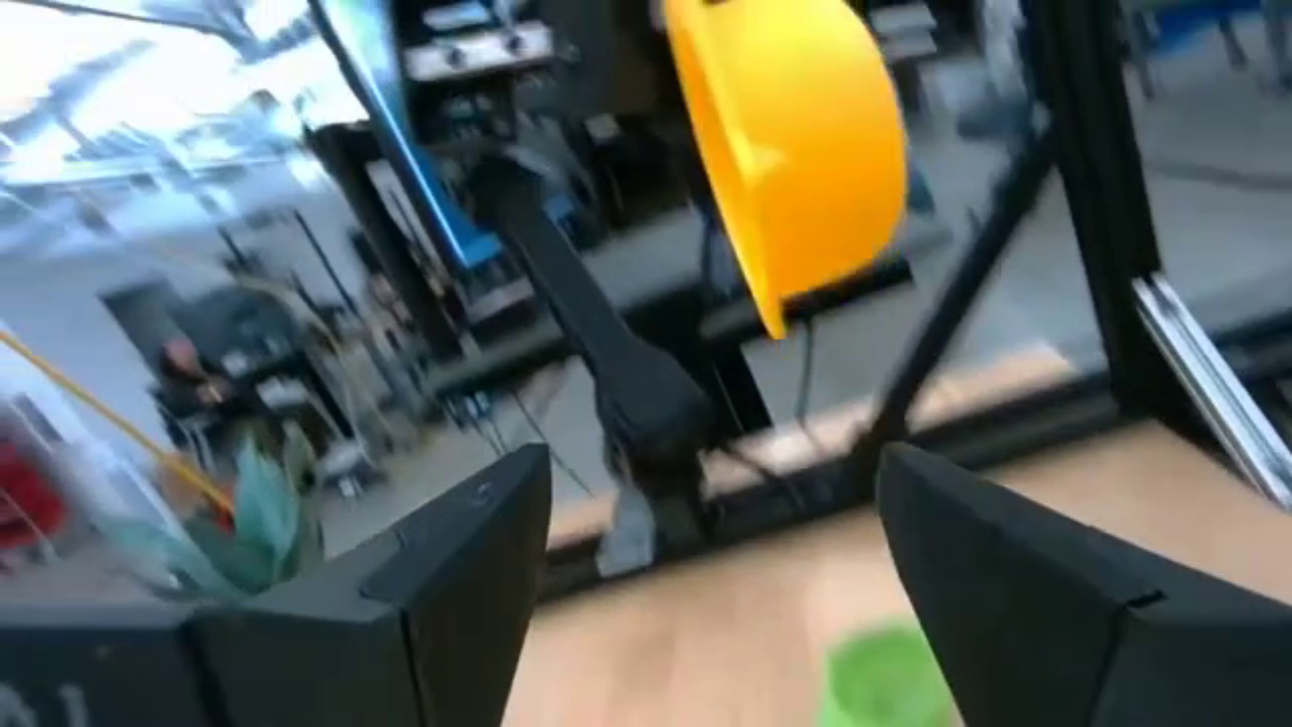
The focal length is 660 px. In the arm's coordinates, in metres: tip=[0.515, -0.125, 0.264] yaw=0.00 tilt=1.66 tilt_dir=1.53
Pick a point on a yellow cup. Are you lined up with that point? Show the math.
Yellow cup: at (794, 140)
Going straight down, the gripper lands: below the picture
Offset right in the picture ≈ 0.038 m
Offset up in the picture ≈ 0.029 m
Picture right, in the arm's axes = (cos(yaw), sin(yaw)) = (cos(0.00), sin(0.00)) = (1.000, 0.000)
Picture up, in the arm's axes = (-sin(yaw), cos(yaw)) = (0.000, 1.000)
Move = offset right · picture right + offset up · picture up = 0.038 · (1.000, 0.000) + 0.029 · (0.000, 1.000) = (0.038, 0.029) m
Target = tip + move = (0.515, -0.125) + (0.038, 0.029) = (0.553, -0.096) m
Length of the move = √(0.038² + 0.029²) = 0.048 m
Lined up (within 0.02 m)? 0.048 ≥ 0.02, so no
